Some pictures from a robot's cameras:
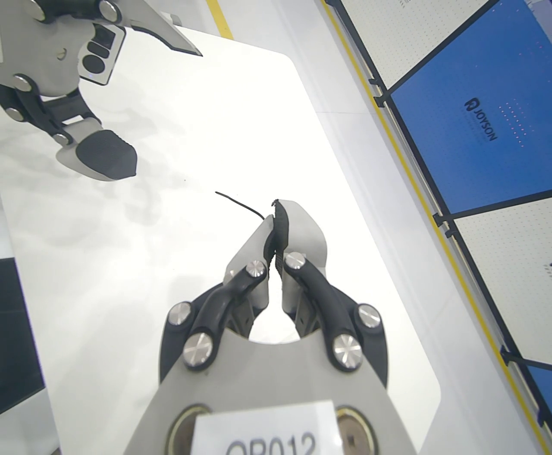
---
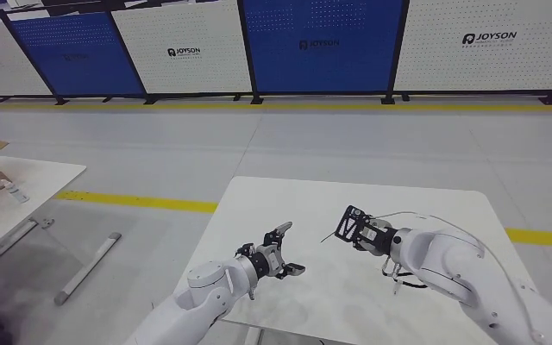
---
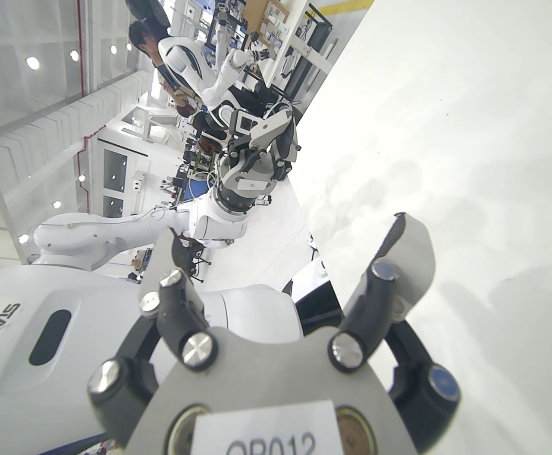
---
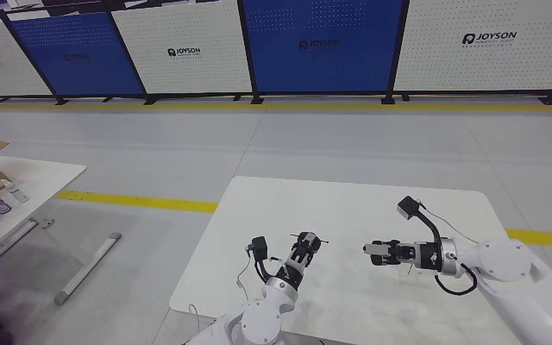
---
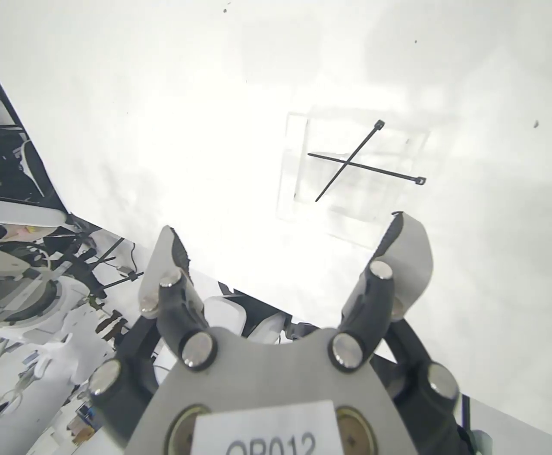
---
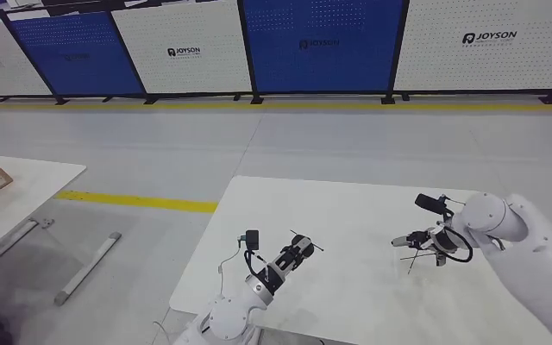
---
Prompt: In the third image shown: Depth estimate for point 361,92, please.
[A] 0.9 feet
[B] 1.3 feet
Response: [B]

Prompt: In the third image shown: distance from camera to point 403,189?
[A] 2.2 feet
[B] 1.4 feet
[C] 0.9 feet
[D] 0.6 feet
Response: [C]

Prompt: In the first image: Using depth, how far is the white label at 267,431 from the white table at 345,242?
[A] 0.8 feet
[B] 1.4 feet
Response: [B]

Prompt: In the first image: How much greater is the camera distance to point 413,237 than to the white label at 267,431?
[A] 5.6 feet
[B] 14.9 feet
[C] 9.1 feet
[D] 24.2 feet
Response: [A]

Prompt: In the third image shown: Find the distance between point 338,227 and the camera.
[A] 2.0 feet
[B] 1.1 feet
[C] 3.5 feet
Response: [B]

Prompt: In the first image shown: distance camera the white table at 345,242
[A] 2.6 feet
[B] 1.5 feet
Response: [B]

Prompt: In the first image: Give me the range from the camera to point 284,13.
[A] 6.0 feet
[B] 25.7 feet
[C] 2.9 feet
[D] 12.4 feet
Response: [A]

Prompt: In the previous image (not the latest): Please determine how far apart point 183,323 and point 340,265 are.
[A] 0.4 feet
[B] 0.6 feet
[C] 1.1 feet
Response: [B]

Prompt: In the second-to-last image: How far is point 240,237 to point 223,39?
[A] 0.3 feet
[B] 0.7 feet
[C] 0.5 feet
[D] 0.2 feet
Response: [B]

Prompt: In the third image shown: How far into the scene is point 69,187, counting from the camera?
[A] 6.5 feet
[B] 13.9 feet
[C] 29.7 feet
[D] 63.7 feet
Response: [B]

